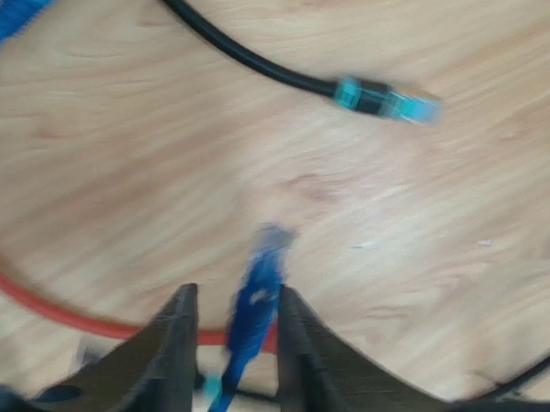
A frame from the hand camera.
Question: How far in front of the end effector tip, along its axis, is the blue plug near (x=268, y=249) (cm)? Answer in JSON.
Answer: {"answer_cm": 6.1}

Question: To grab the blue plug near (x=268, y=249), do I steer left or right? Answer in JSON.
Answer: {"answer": "right"}

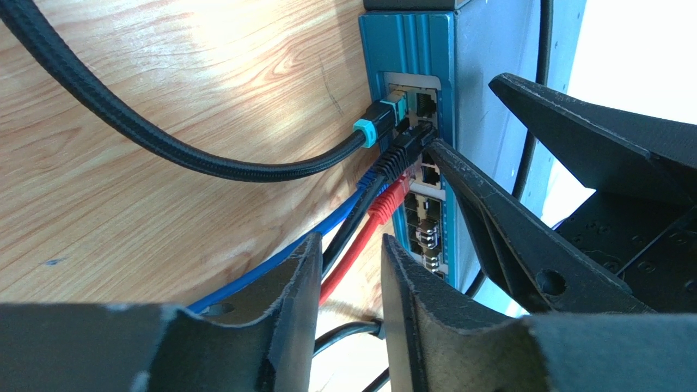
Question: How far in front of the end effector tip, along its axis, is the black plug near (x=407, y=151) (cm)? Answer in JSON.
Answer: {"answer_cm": 4.1}

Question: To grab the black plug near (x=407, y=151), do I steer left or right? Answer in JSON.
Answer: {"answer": "right"}

